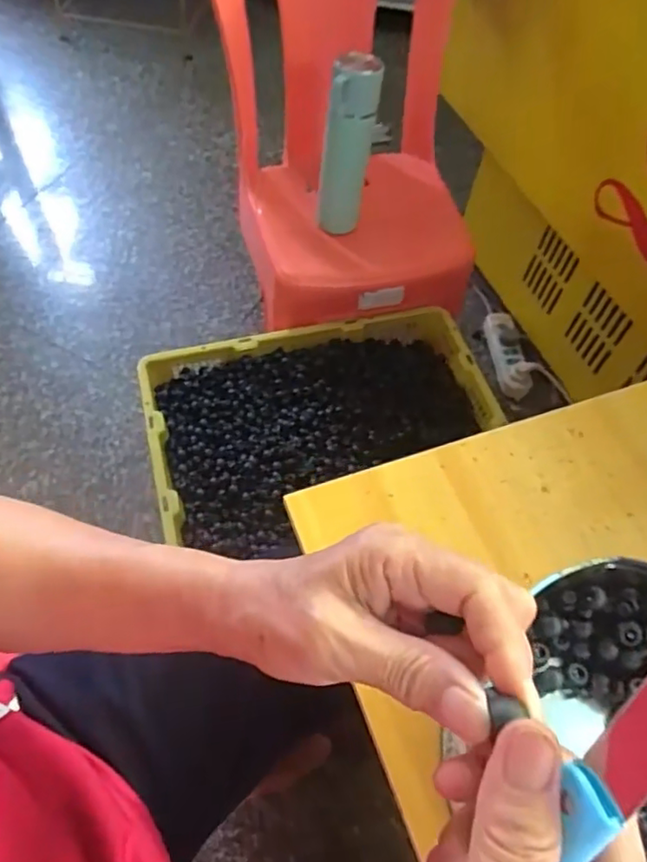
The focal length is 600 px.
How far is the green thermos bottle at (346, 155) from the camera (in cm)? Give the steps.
Edge pixels: (360, 52), (333, 235)
Physical size ≈ 26.3 cm
Size in the image = √((360 − 333)² + (235 − 52)²) = 185 px
Depth = focal length × physical size / size in the image = 600 × 26.3 / 185 = 85.3 cm
